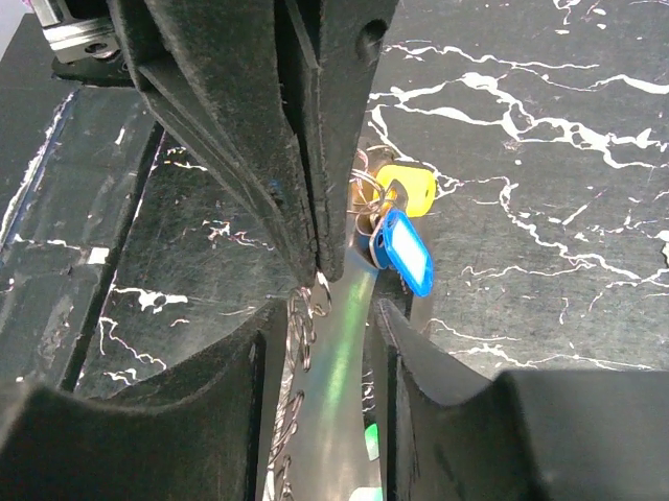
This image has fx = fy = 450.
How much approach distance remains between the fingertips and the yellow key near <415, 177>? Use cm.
approximately 9 cm
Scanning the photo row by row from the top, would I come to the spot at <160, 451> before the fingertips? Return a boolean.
false
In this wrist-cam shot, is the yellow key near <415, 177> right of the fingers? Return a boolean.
true
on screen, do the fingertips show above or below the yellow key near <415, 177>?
below
